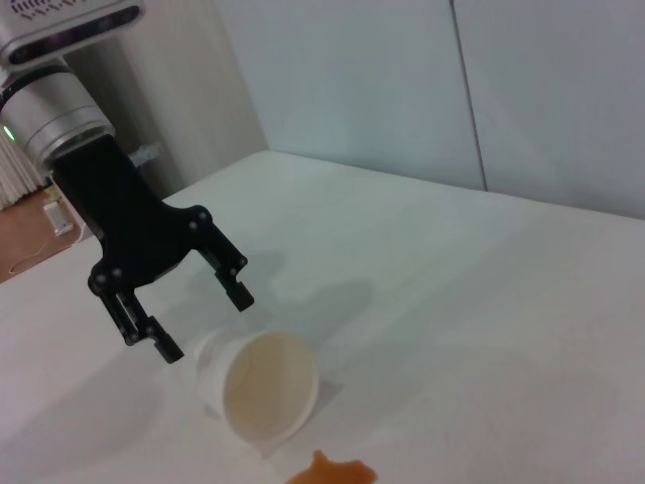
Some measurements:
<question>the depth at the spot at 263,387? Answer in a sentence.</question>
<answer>Its depth is about 16.7 inches.</answer>
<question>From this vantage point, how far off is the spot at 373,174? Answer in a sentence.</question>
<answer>I'd estimate 29.5 inches.</answer>
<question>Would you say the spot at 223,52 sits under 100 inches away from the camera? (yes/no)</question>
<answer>yes</answer>
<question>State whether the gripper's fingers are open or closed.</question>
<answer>The gripper's fingers are open.</answer>
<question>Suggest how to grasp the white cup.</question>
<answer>Grip gently across its sides.</answer>
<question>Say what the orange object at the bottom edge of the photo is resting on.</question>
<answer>The orange object is on the white surface.</answer>
